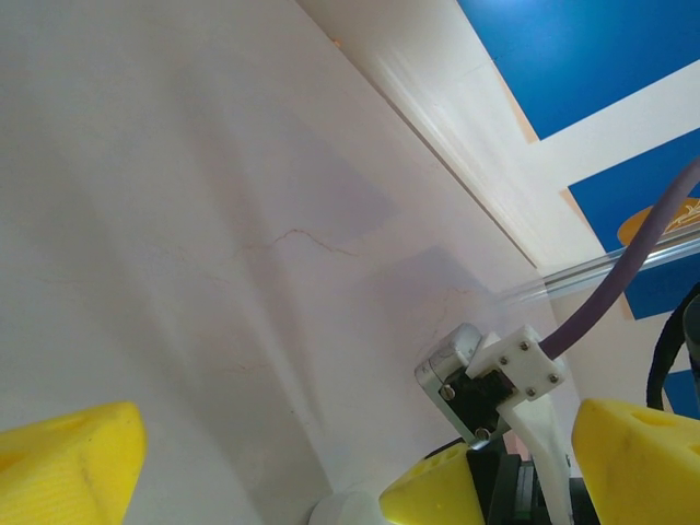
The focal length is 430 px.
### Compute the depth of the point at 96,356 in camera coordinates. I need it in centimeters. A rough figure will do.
~17 cm

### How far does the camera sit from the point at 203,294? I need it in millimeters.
~220 mm

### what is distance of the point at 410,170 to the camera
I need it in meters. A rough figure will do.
~0.53 m

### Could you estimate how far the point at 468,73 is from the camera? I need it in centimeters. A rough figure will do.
~55 cm

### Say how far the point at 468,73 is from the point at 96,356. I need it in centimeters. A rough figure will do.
~54 cm

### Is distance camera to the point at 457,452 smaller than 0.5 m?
yep

